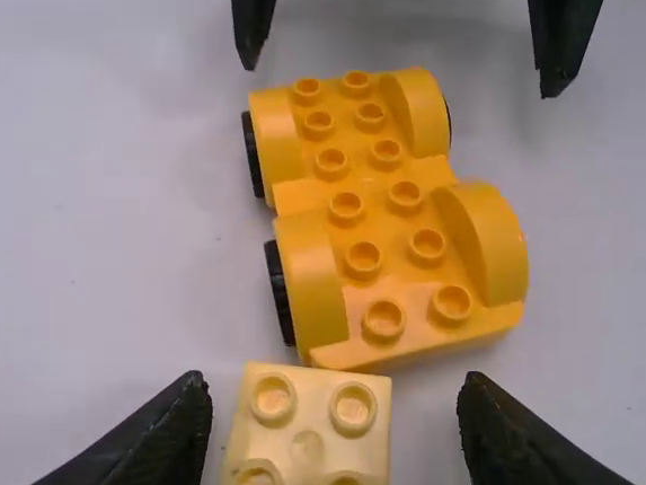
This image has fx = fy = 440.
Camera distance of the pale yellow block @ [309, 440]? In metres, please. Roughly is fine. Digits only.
0.09
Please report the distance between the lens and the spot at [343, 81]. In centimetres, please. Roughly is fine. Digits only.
14
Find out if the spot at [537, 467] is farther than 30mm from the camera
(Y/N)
Y
